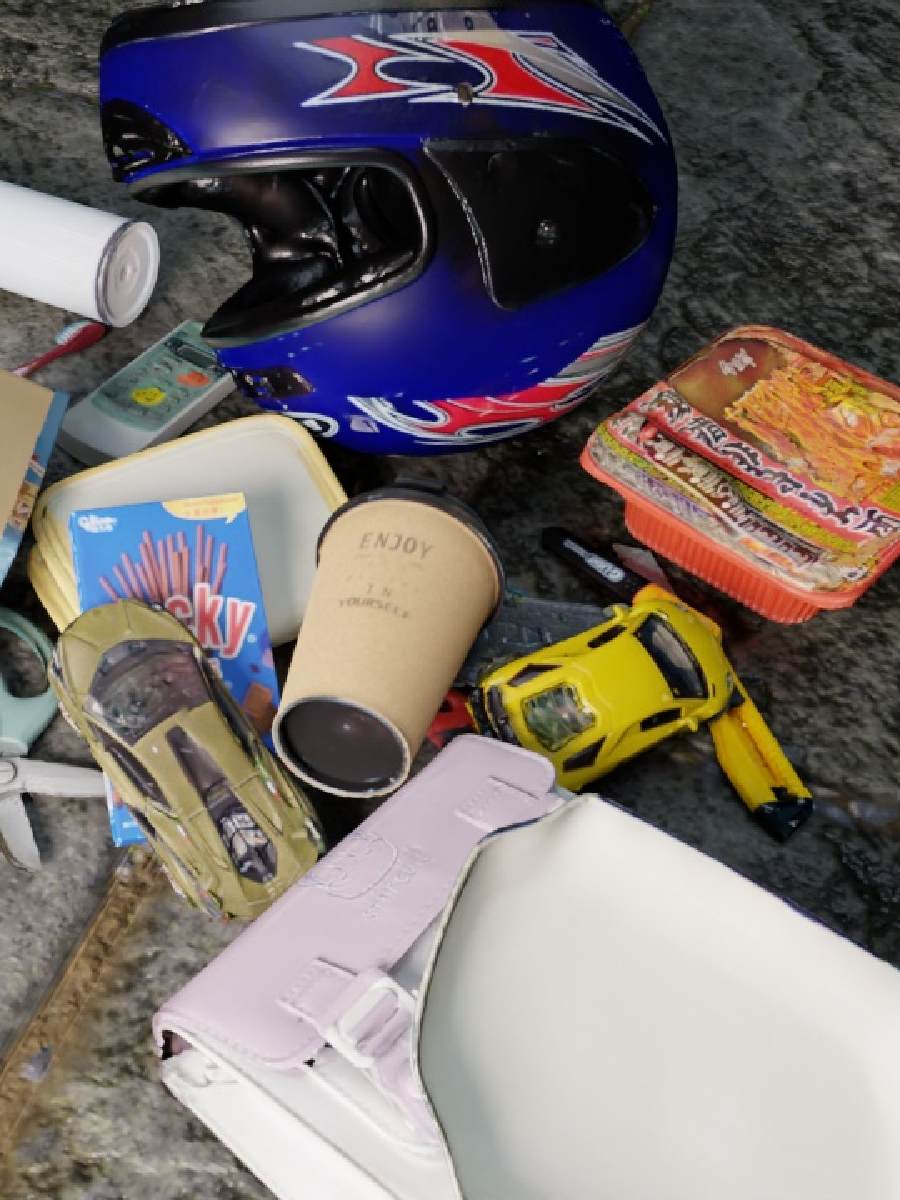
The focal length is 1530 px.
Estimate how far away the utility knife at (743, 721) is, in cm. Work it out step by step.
Opposite edges: (617, 543), (794, 834)
True size parallel to the image plane ≈ 17.4 cm
Size in pixels = √((794 − 617)² + (834 − 543)²) = 341 px
Depth = focal length × true size ÷ size in pixels = 1530 × 17.4 ÷ 341 = 78.1 cm
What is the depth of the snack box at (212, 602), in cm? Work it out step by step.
Opposite edges: (243, 495), (245, 709)
True size parallel to the image plane ≈ 10.0 cm
Size in pixels = √((245 − 243)² + (709 − 495)²) = 214 px
Depth = focal length × true size ÷ size in pixels = 1530 × 10.0 ÷ 214 = 71.5 cm
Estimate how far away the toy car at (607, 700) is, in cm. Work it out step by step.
Opposite edges: (491, 737), (707, 618)
True size parallel to the image plane ≈ 11.6 cm
Size in pixels = √((707 − 491)² + (737 − 618)²) = 247 px
Depth = focal length × true size ÷ size in pixels = 1530 × 11.6 ÷ 247 = 71.9 cm
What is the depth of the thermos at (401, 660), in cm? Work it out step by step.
Opposite edges: (451, 498), (302, 782)
True size parallel to the image plane ≈ 14.5 cm
Size in pixels = √((451 − 302)² + (782 − 498)²) = 321 px
Depth = focal length × true size ÷ size in pixels = 1530 × 14.5 ÷ 321 = 69.1 cm
